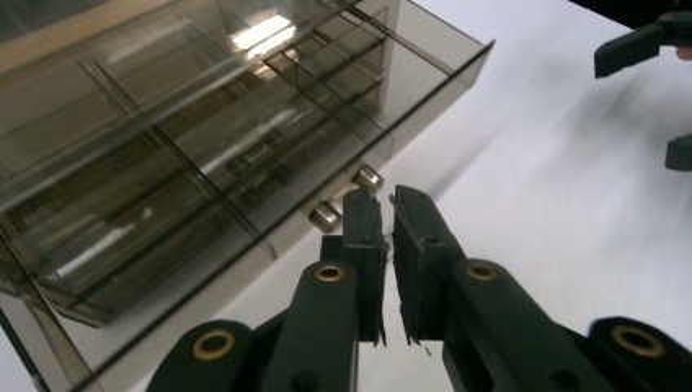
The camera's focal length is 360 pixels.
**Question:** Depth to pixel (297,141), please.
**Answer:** 22.3 centimetres

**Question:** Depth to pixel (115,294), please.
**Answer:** 18.6 centimetres

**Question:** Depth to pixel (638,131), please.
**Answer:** 28.5 centimetres

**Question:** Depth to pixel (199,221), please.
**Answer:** 20.2 centimetres

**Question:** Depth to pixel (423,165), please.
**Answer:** 26.0 centimetres

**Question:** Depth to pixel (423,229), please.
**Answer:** 8.2 centimetres

